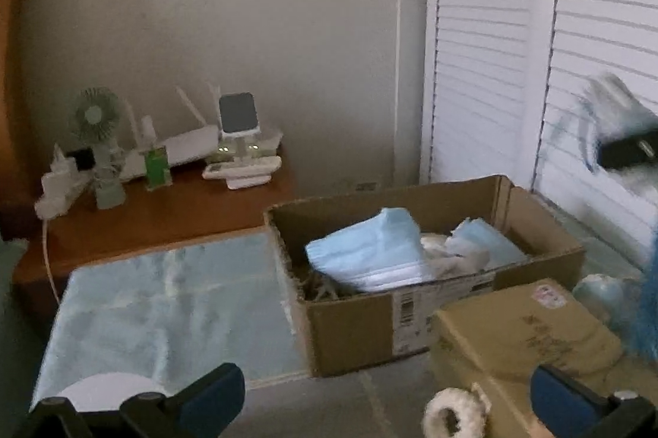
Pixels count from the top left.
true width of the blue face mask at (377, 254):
0.04 m.
